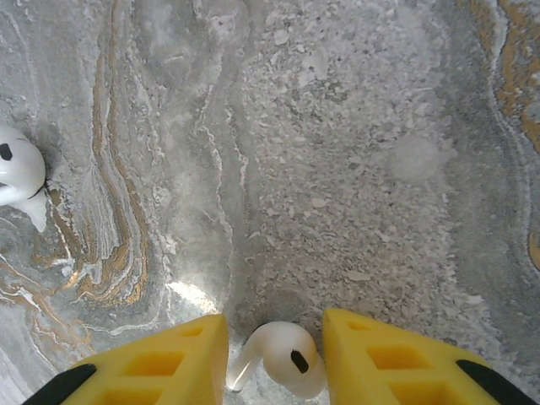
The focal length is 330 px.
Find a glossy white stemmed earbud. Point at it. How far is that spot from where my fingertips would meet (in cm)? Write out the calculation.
Where the fingertips would meet: pixel (275, 327), depth ≈ 9.4 cm
Glossy white stemmed earbud: pixel (285, 356), depth ≈ 8.8 cm
Forward = object depth - fingertip depth = 8.8 - 9.4 = -0.6 cm
Right of the fingertips ≈ 0.3 cm
Down from the fingertips ≈ 0.6 cm
Distance = √(forward² + right² + down²) = √((-0.6)² + 0.3² + 0.6²) = 0.9 cm
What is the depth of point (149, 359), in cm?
7.1
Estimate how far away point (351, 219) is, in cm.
8.8
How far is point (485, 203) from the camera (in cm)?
8.0
